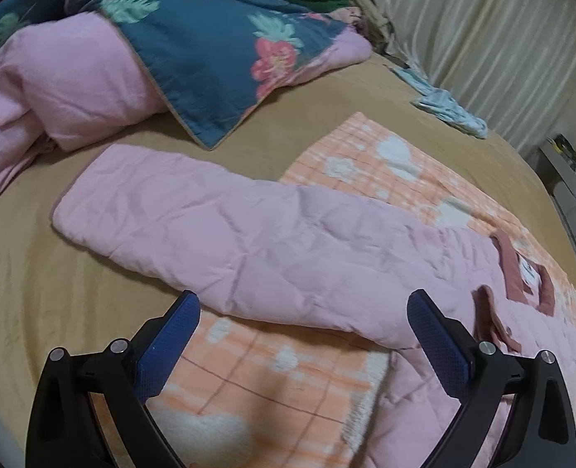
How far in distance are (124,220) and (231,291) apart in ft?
0.409

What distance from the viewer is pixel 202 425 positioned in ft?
0.493

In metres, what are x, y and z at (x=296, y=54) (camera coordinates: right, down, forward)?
(0.013, -0.357, 0.416)

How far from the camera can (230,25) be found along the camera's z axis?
30.4cm

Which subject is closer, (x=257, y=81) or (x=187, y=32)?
(x=187, y=32)

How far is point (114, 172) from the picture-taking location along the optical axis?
243 mm

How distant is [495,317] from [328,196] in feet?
0.850

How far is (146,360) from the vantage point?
6.6 cm

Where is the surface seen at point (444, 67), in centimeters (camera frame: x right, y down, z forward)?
(147.4, -158.2, 170.6)

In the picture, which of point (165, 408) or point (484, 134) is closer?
point (165, 408)

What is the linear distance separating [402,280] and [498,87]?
2728 mm

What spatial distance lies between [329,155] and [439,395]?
1.229 ft

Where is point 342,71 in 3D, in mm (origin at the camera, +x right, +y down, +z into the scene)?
(189, -579, 762)

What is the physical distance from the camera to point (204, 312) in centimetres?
21.4

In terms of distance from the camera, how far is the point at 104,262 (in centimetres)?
21.0

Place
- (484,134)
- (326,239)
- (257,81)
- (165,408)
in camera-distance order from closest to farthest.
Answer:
(165,408) < (326,239) < (257,81) < (484,134)

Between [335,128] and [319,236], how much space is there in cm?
30.6

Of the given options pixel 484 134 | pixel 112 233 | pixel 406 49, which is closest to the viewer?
pixel 112 233

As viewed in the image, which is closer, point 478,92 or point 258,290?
point 258,290

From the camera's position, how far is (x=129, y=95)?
26.4 centimetres

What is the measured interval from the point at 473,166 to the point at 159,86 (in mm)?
802

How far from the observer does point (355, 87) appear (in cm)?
67.6

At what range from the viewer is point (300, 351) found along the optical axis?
0.210 m
